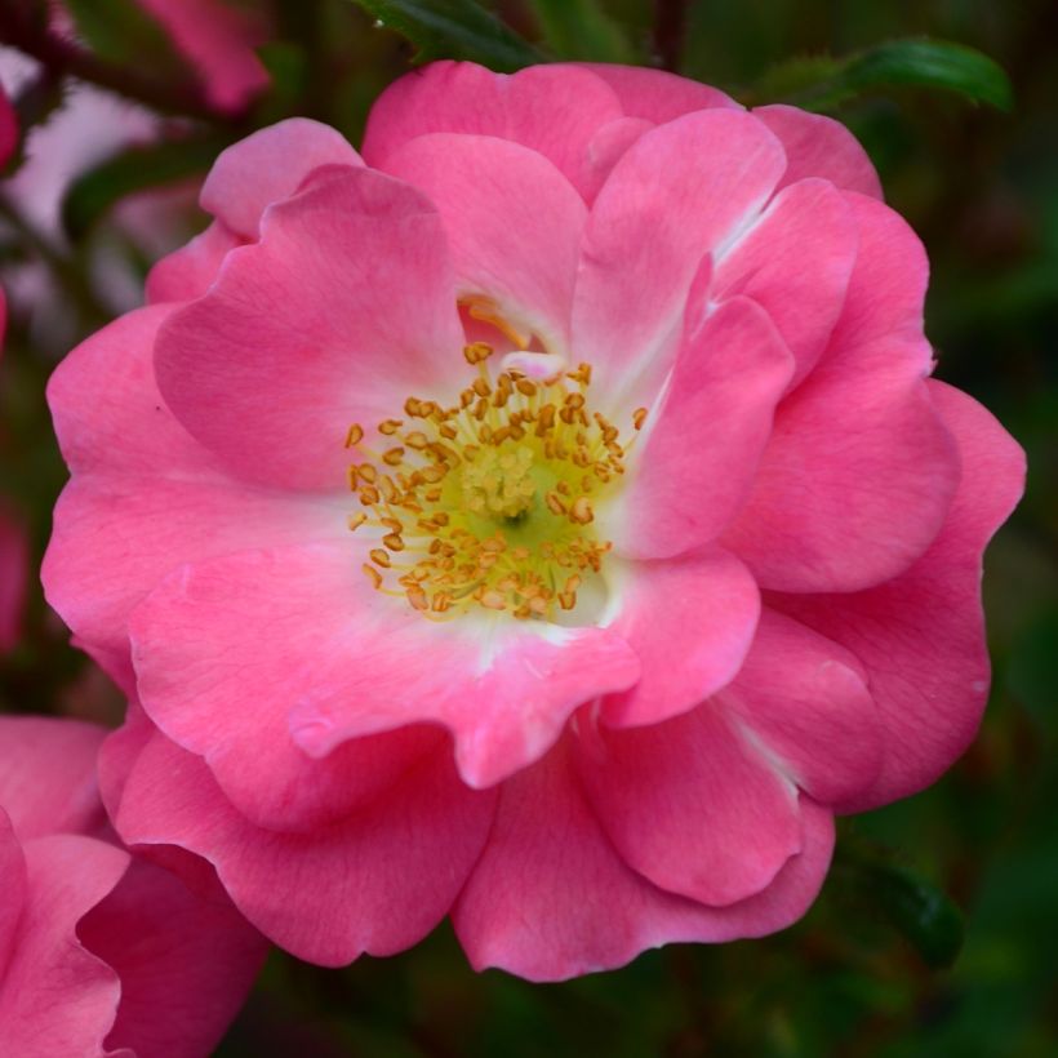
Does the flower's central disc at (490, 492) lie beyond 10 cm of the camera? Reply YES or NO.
YES.
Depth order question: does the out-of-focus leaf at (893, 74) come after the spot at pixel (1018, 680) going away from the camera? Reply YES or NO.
NO.
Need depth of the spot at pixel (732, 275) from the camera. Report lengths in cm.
17.5 cm.
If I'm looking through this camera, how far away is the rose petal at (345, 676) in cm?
17.9 cm.
